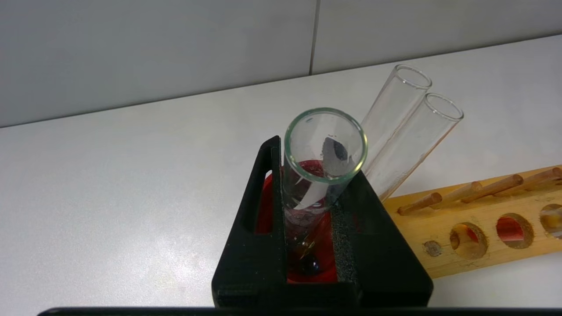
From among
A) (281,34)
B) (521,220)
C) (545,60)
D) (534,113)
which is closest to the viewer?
(521,220)

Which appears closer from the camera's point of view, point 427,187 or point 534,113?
point 427,187

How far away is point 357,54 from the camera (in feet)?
1.04

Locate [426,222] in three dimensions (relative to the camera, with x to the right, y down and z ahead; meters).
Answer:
(0.094, 0.042, 0.178)

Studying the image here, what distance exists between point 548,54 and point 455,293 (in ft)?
1.00

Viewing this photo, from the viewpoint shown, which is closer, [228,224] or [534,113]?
[228,224]

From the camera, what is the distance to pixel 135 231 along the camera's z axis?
0.27 m

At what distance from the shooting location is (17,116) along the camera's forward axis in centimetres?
31.4

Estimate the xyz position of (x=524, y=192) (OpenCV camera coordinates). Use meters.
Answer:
(0.172, 0.026, 0.196)

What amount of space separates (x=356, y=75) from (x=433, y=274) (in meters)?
0.23

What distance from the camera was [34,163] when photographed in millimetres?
309

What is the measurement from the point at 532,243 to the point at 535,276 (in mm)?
111

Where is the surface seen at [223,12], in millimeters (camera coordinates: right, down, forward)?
(-46, -120, 236)

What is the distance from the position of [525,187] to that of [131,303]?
331mm

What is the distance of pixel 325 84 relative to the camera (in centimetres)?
32.8

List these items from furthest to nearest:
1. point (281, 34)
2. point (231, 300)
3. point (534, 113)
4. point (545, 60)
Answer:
point (545, 60) → point (534, 113) → point (281, 34) → point (231, 300)

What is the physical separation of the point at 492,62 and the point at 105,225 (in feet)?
1.52

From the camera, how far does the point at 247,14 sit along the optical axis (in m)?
0.24

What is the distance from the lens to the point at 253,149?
0.30 metres

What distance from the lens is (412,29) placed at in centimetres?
29.2

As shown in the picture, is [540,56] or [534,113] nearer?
[534,113]

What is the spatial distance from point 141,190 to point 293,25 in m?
0.22

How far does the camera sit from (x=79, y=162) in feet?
1.00
